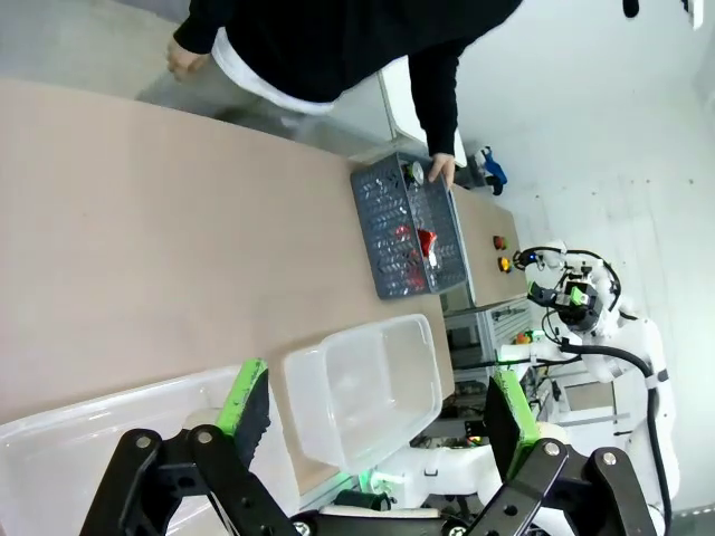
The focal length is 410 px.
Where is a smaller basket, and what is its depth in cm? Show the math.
Location: (398, 207)
Edges: (392, 155), (424, 293)
Span in pixels = sqrt((424 - 392)**2 + (293 - 155)**2) = 142 px
True span ~ 28.1 cm
Depth = focal length * true span / span in pixels = 410 * 28.1 / 142 = 81.1 cm
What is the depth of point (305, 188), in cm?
73.8
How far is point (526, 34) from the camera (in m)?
2.046
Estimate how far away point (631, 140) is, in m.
2.280
